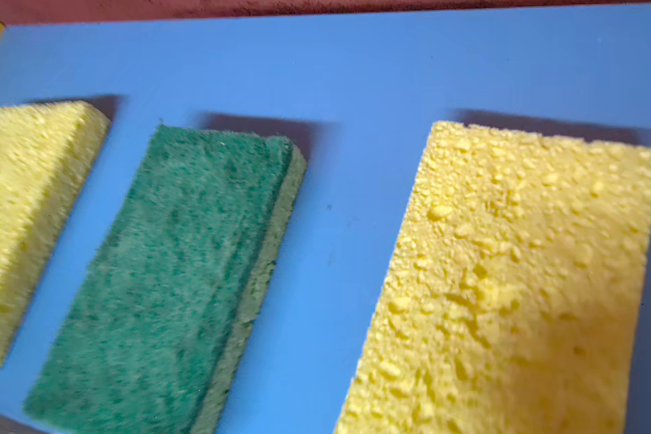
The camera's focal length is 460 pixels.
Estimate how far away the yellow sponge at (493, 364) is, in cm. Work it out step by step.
Actual size ≈ 7.4 cm
Edges: (365, 344), (627, 385)
Size in the image = √((627 − 365)² + (385 − 344)²) = 265 px
Distance = focal length × actual size / size in the image = 460 × 7.4 / 265 = 12.8 cm
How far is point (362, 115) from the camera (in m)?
0.20
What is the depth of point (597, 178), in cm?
14.5
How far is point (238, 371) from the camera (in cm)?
16.7
